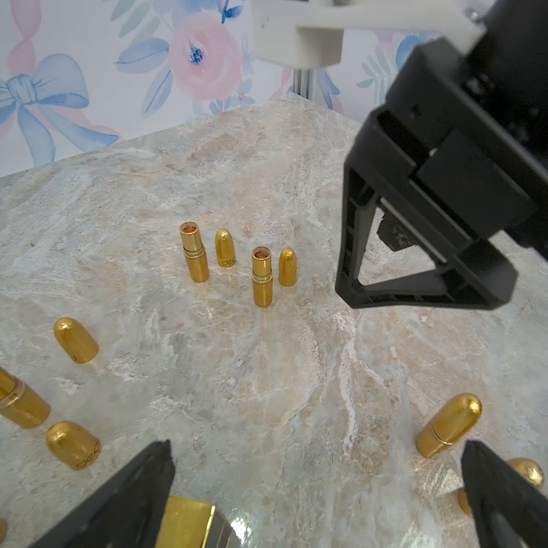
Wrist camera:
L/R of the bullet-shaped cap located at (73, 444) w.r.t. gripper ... Left
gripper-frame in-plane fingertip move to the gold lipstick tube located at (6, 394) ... Left: 19 centimeters, down: 6 centimeters
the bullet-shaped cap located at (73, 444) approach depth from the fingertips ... 6 centimeters
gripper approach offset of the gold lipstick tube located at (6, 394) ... 8 centimeters
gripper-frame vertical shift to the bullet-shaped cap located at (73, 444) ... Down: 8 centimeters
